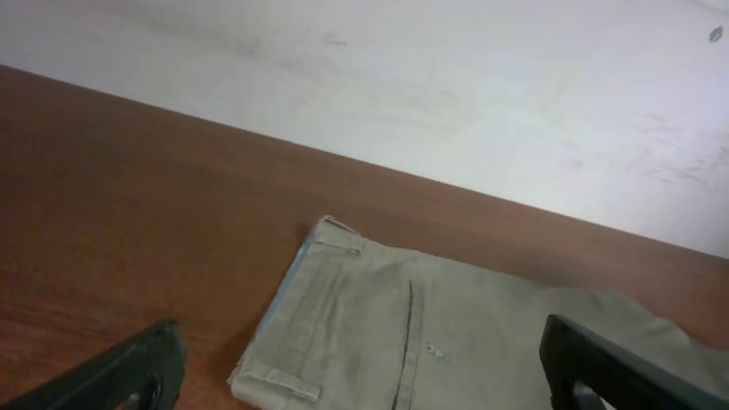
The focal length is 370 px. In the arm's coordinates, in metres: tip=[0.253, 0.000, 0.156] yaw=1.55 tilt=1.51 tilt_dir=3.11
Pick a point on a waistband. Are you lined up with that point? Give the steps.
Waistband: at (325, 302)
Going straight down, the gripper lands: below the image
Error right in the image ≈ 0.012 m
Error up in the image ≈ 0.183 m
Image right, in the arm's axes = (cos(yaw), sin(yaw)) = (cos(1.55), sin(1.55)) = (0.021, 1.000)
Image up, in the arm's axes = (-sin(yaw), cos(yaw)) = (-1.000, 0.021)
Move = error right × image right + error up × image up = 0.012 × (0.021, 1.000) + 0.183 × (-1.000, 0.021) = (-0.183, 0.016) m
New position = tip + move = (0.253, 0.000) + (-0.183, 0.016) = (0.070, 0.016) m
Length of the move = √((-0.183)² + 0.016²) = 0.184 m
Lined up (within 0.02 m)? 0.184 ≥ 0.02, so no
